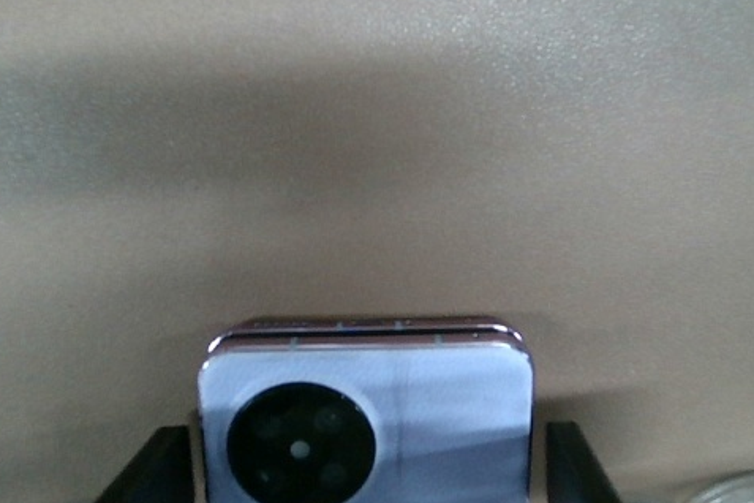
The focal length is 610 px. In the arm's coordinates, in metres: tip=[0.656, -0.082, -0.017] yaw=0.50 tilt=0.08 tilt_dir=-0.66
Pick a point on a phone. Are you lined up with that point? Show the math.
Phone: pixel (367, 470)
Where the gripper would land: (369, 435)
Offset right in the image: about 0.001 m
Offset up in the image: about 0.008 m (measured parallel to the ground, though from here the point appears below the landing spot)
Image right, in the arm's axes = (cos(yaw), sin(yaw)) = (cos(0.50), sin(0.50)) = (0.878, 0.479)
Image up, in the arm's axes = (-sin(yaw), cos(yaw)) = (-0.479, 0.878)
Move = offset right * image right + offset up * image up = 0.001 * (0.878, 0.479) + 0.008 * (-0.479, 0.878) = (-0.003, 0.008) m
Goal = tip + move = (0.656, -0.082) + (-0.003, 0.008) = (0.653, -0.074) m
Length of the move = sqrt((-0.003)^2 + 0.008^2) = 0.009 m
Lined up (within 0.02 m)? 0.009 < 0.02, so yes
